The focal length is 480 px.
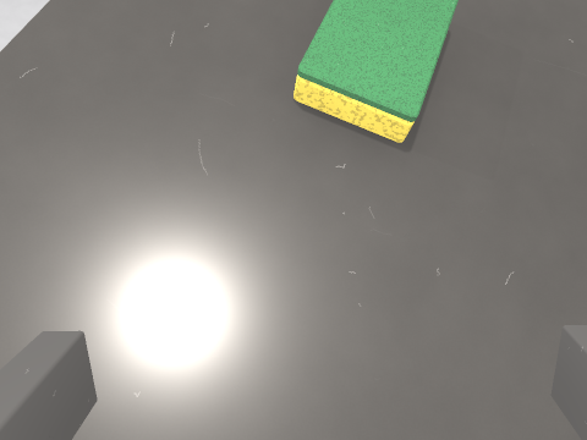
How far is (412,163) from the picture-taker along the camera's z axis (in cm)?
26.2

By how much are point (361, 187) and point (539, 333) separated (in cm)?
11.5

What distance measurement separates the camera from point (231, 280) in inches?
8.80

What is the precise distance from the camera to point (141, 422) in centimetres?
19.6

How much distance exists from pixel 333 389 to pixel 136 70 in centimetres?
19.6

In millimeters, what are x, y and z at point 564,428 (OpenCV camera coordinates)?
(124, 95, 212)

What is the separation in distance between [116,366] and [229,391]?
4.8 cm

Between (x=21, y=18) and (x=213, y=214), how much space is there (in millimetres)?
1445

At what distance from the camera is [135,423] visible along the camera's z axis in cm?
19.5

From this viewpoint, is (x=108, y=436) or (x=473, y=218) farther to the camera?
(x=473, y=218)

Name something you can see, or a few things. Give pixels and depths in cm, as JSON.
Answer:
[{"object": "sponge", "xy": [374, 61], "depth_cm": 25.4}]

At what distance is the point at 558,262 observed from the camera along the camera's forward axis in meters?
0.247

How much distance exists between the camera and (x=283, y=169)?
0.823 feet

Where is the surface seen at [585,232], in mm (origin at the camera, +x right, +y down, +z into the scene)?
(162, 7, 256)

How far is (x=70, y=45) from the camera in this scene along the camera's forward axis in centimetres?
26.7

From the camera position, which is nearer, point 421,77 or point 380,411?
point 380,411

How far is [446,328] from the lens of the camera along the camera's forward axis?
225 millimetres
